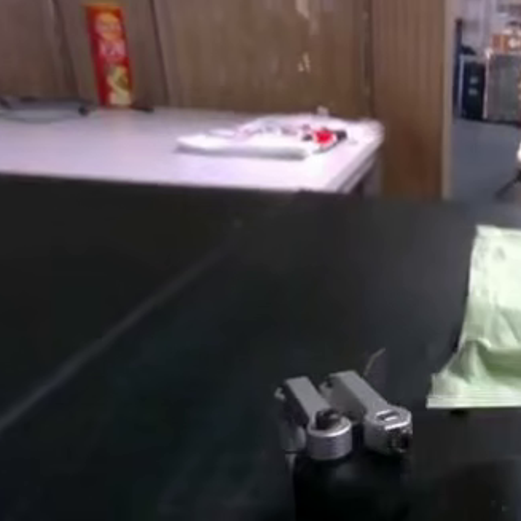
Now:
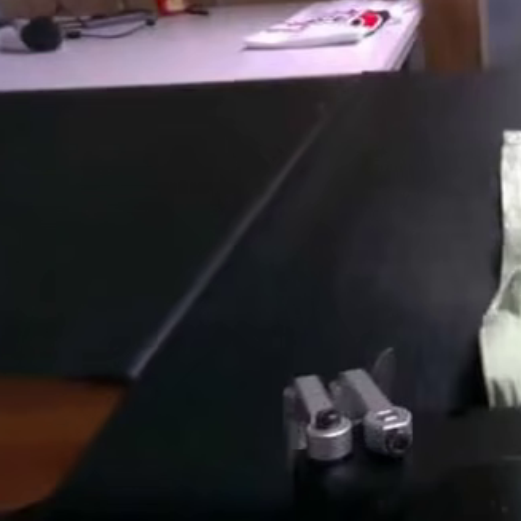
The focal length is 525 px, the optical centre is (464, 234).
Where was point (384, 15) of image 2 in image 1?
[341, 134]
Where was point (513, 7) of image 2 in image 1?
[478, 149]
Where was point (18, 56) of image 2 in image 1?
out of view
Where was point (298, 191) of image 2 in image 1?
[157, 338]
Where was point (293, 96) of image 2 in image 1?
[208, 207]
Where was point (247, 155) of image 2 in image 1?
[112, 275]
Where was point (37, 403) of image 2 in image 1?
out of view
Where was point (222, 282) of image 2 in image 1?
out of view
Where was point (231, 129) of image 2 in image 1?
[110, 239]
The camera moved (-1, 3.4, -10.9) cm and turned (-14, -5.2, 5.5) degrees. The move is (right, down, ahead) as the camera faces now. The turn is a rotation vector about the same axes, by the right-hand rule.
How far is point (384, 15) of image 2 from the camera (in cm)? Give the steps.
In image 1: (341, 134)
Lens distortion: small
Without the rotation = (341, 134) rotated by (14, 5.2, -5.5) degrees = (367, 6)
Parallax in x = 367 - 384 = -17 px
Pixels from centre = 367 - 464 = -97 px
Depth = (focal length * move right - pixels from centre * move ahead) / parallax = (525 * (-1) - (-97) * (-10.9)) / (-17) = (-525 - 1057.3) / (-17) = -1582.3 / (-17) = 93.1 cm
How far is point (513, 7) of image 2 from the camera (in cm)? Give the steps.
In image 1: (478, 149)
Lens distortion: small
Without the rotation = (478, 149) rotated by (14, 5.2, -5.5) degrees = (514, 5)
Parallax in y = 5 - 7 = -2 px, too small to triangulate
Depth ≈ 460.7 cm
